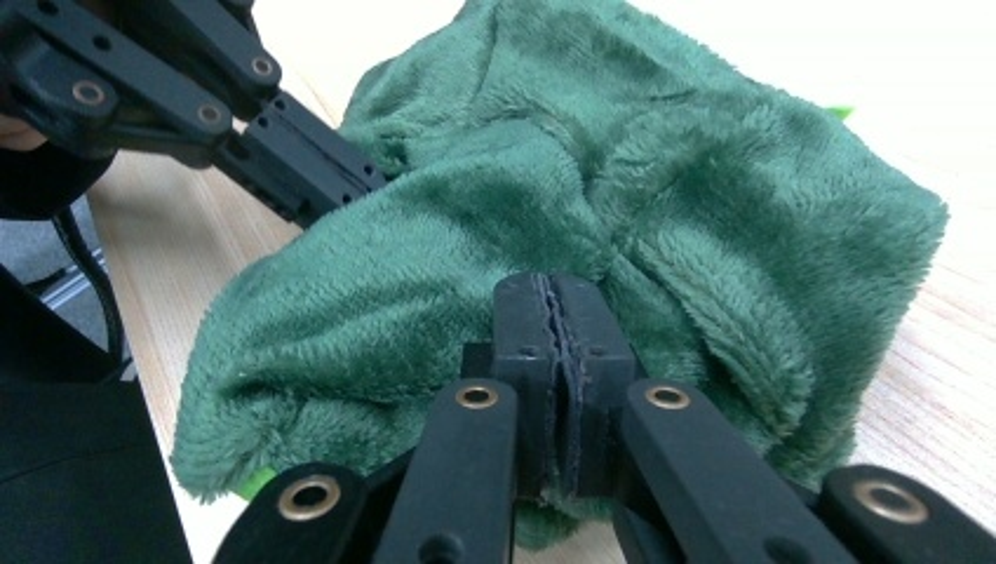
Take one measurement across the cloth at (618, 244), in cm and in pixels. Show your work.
True span ≈ 13.7 cm
Endpoints: (278, 251), (941, 238)
Apparent span = √((941 − 278)² + (251 − 238)²) = 663 px
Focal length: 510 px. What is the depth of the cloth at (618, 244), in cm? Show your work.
Depth = focal length × true span / apparent span = 510 × 13.7 / 663 = 10.5 cm
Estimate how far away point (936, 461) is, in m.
0.116
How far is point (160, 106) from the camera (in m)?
0.112
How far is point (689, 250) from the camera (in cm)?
11.0
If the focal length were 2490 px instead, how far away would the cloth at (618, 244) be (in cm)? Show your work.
Depth = focal length × true span / apparent span = 2490 × 13.7 / 663 = 51.5 cm
